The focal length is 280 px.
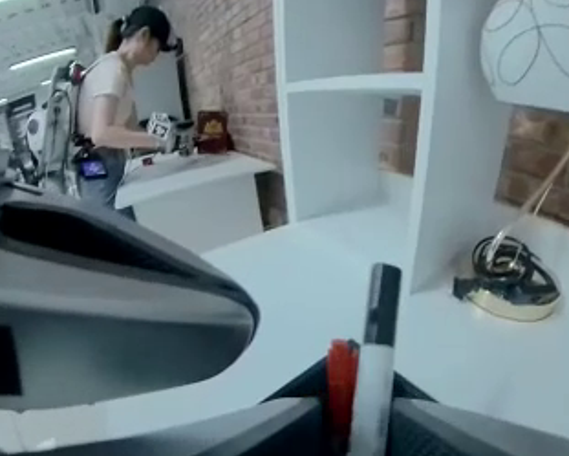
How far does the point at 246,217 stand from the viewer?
1201mm

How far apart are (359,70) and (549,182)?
15.07 inches

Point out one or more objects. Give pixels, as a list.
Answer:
- black-capped marker [366,376]

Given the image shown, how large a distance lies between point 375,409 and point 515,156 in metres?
0.54

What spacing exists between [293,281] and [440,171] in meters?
0.25

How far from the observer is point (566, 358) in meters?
0.18

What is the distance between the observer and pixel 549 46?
0.13 m

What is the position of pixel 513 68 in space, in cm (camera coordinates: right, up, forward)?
(17.8, 14.2, 16.5)

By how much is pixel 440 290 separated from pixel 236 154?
1304 mm

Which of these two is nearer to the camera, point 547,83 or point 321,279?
point 547,83

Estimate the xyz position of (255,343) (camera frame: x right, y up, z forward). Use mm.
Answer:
(-39, -136, 316)

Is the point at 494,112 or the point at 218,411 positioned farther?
the point at 494,112

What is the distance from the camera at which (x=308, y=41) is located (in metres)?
0.42

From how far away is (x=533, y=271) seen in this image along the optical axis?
0.26 metres

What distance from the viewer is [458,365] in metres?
0.22

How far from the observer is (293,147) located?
0.49 meters

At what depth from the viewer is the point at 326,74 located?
457mm

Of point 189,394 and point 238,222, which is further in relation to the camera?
point 238,222
